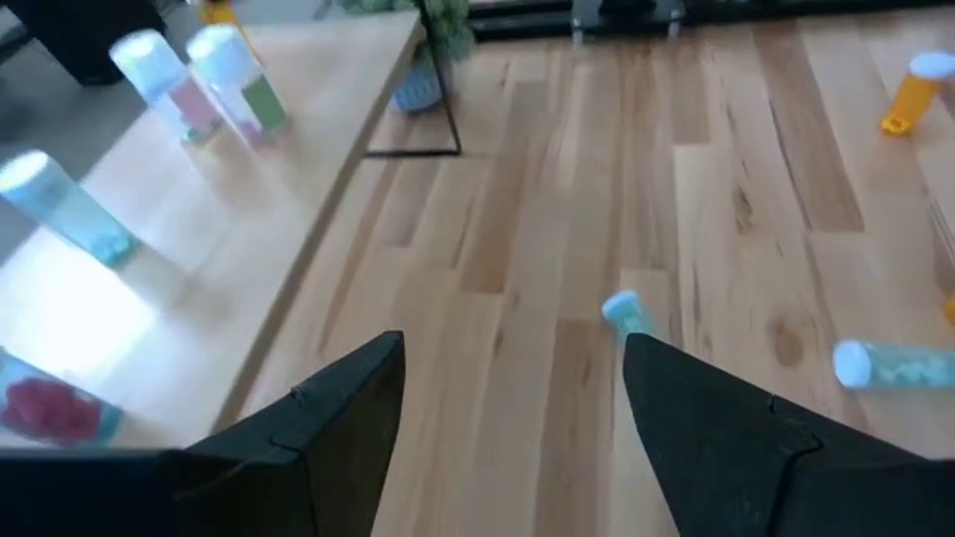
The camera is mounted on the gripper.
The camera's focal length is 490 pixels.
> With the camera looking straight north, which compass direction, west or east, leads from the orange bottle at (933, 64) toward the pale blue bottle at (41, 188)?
West.
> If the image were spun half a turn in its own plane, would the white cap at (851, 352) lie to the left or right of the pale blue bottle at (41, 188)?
Left.
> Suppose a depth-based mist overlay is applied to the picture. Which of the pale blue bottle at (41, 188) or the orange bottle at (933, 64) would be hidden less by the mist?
The pale blue bottle.
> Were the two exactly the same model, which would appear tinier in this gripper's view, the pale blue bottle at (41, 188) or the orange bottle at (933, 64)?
The orange bottle.
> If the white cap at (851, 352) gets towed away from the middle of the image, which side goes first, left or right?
Right.
